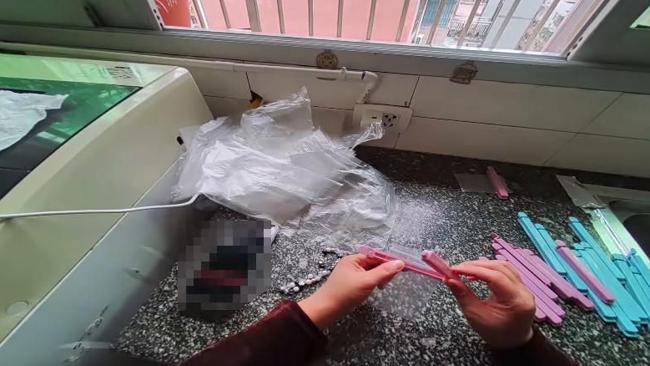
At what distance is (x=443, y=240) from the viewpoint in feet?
1.36

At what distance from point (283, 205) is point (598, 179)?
673 millimetres

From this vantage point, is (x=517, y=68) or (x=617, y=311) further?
(x=517, y=68)

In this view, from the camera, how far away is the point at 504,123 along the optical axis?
1.755 feet

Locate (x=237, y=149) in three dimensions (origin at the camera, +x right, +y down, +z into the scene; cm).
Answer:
(-14.3, -7.0, 44.7)

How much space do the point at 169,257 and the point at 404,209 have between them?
0.41 meters

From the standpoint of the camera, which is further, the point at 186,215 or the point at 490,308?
the point at 186,215

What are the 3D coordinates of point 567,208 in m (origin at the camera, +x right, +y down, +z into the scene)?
(0.461, 0.065, 0.489)

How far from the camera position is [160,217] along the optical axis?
15.98 inches

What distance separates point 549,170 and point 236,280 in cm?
71.8

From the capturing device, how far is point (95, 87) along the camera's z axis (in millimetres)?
400

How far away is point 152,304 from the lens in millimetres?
321

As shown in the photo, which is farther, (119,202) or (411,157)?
(411,157)

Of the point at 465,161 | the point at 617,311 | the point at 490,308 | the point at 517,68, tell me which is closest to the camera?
the point at 490,308

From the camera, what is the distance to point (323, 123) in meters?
0.59

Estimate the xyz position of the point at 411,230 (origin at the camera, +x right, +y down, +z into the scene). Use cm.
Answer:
(14.6, 10.7, 43.2)

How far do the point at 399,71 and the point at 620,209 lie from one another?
540mm

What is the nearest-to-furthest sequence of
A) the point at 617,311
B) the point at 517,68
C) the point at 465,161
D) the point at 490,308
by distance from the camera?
1. the point at 490,308
2. the point at 617,311
3. the point at 517,68
4. the point at 465,161

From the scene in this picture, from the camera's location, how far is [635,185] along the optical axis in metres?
0.55

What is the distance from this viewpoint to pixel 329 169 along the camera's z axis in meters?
0.47

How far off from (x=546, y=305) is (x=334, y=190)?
0.37m

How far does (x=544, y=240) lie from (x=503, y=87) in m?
0.36

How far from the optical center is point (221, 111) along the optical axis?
0.63 m
